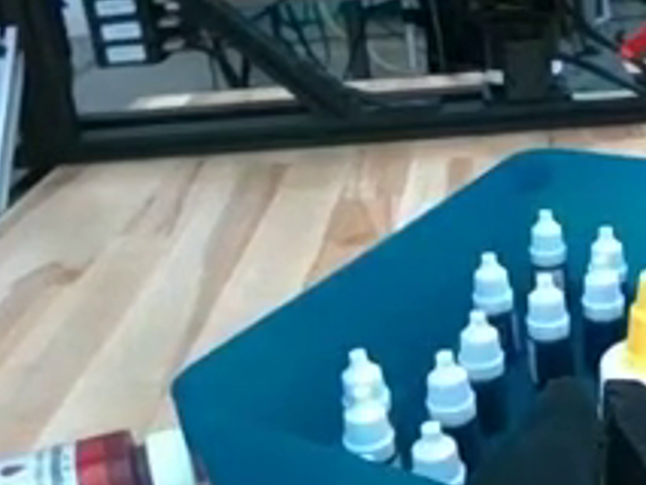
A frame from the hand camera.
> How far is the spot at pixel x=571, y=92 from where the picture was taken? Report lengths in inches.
28.8 in.
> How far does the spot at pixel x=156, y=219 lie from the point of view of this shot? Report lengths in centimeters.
65.9 cm.
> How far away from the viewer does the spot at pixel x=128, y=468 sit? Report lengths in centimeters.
35.2 cm.
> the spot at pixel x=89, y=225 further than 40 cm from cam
Yes.
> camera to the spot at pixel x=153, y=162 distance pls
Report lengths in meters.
0.765 m.
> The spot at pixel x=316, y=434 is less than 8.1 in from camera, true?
No.
